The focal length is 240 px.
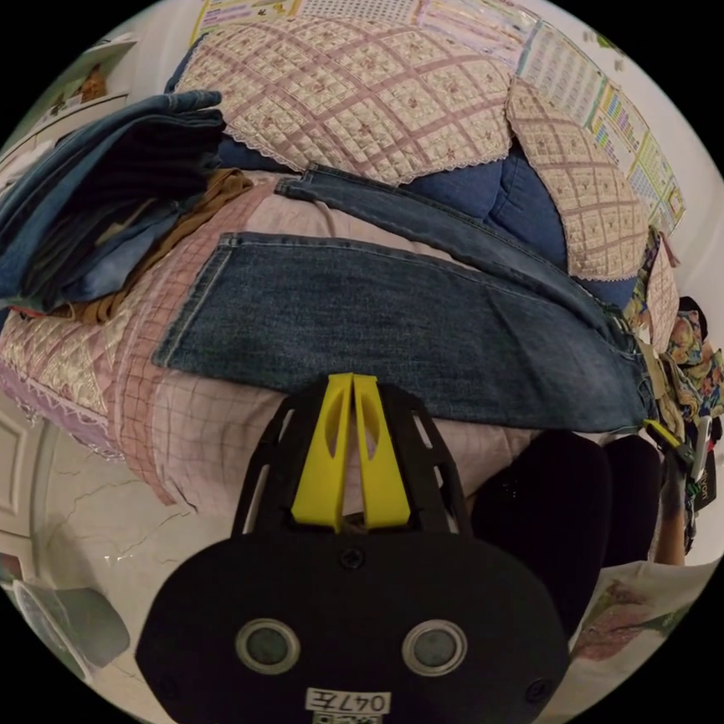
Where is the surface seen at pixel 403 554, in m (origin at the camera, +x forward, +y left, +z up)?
(0.045, -0.010, -0.046)

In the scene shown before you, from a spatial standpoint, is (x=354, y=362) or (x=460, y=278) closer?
(x=354, y=362)

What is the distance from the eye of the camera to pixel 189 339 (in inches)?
8.69

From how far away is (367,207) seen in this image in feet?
1.613

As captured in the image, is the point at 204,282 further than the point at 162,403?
Yes

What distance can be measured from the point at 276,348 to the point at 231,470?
138mm

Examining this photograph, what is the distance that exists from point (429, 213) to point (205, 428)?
0.725 metres

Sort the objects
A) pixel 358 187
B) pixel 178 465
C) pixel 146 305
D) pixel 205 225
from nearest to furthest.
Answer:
pixel 178 465 < pixel 146 305 < pixel 205 225 < pixel 358 187

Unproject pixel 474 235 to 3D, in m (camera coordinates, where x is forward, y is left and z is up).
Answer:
(0.624, -0.346, 0.390)

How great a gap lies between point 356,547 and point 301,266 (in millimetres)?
341

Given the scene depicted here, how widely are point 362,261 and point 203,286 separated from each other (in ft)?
0.770

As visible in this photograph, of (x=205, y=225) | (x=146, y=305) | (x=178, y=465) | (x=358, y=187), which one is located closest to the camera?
(x=178, y=465)

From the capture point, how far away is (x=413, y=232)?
1.587ft

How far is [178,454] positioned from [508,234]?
45.50 inches

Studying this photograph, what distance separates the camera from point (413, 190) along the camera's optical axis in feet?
2.067

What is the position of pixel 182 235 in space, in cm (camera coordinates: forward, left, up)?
(33.4, 33.5, 24.7)

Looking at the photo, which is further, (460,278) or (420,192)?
(420,192)

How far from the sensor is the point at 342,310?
0.292 metres

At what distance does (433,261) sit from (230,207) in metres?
0.432

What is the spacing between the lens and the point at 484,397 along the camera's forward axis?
0.280 m

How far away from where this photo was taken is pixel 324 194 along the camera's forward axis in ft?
1.524

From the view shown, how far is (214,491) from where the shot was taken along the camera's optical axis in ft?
0.693

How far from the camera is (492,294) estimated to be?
1.472 ft
